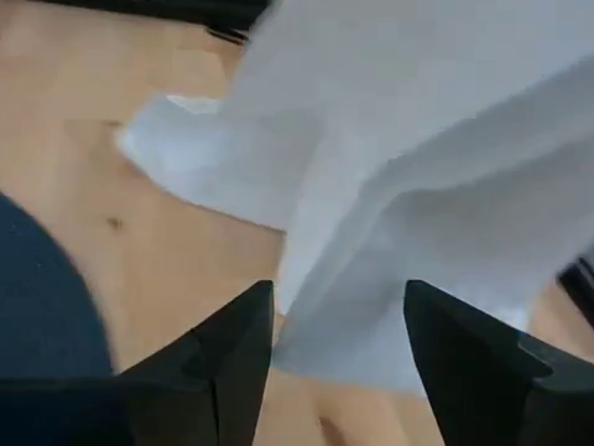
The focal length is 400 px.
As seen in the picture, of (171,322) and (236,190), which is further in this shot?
(236,190)

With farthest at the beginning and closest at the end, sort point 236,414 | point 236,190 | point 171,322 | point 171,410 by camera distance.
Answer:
1. point 236,190
2. point 171,322
3. point 236,414
4. point 171,410

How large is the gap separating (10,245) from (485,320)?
233mm

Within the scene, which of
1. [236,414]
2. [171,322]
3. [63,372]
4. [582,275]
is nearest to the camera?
[236,414]

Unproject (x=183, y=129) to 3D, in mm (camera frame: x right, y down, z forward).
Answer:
(-74, -61, 263)

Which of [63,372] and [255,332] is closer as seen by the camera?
[255,332]

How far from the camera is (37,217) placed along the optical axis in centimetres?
23.0

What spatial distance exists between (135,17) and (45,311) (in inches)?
12.89

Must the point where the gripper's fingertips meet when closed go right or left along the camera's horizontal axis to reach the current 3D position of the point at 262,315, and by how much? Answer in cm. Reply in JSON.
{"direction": "left", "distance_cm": 1.9}

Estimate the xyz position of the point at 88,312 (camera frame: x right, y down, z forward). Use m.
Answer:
(-0.105, 0.045, 0.201)

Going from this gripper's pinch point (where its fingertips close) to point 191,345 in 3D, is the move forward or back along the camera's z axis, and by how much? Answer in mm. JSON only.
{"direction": "back", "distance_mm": 41}

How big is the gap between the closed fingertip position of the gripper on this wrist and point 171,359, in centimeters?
5.6

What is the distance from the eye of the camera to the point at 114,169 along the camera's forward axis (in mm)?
268

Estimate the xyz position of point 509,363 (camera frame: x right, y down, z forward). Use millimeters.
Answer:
(33, 22, 62)

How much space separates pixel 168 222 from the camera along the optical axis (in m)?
0.252

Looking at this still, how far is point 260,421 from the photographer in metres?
0.191

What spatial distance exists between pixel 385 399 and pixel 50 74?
335 millimetres

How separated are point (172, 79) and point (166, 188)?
5.31 inches

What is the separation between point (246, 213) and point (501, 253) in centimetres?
16.8

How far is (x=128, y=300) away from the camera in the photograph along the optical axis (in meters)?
0.212

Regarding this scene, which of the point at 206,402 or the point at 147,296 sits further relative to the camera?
the point at 147,296

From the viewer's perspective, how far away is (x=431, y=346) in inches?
3.48

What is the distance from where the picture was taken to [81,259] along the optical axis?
220mm

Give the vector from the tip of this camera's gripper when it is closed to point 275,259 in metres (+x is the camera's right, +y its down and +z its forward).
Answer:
(-0.025, 0.004, 0.145)

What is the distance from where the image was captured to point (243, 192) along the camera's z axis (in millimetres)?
261

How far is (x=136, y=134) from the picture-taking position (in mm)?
271

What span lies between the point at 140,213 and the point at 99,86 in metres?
0.139
